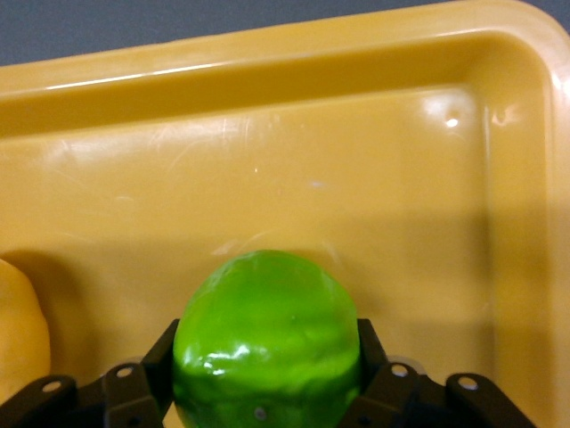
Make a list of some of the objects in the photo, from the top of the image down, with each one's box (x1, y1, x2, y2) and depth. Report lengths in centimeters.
1. yellow tray: [0, 1, 570, 427], 16.3 cm
2. yellow plastic lemon: [0, 259, 50, 403], 15.7 cm

